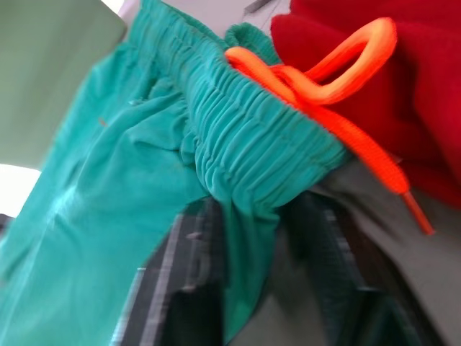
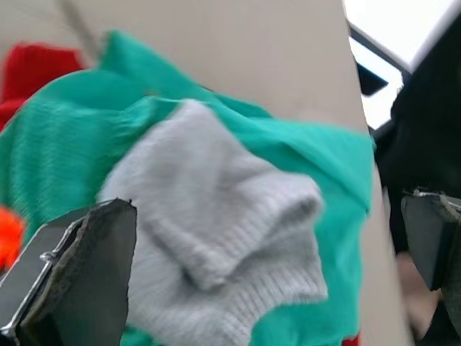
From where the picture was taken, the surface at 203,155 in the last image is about 0.17 meters away.
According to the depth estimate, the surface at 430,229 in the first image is 0.08 meters from the camera.
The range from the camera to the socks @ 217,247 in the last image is 0.16 meters.
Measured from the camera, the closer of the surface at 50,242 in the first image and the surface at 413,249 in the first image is the surface at 413,249 in the first image.
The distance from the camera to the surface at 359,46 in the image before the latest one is 0.07 meters.
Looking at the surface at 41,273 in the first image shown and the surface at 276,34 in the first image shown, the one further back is the surface at 41,273 in the first image shown.
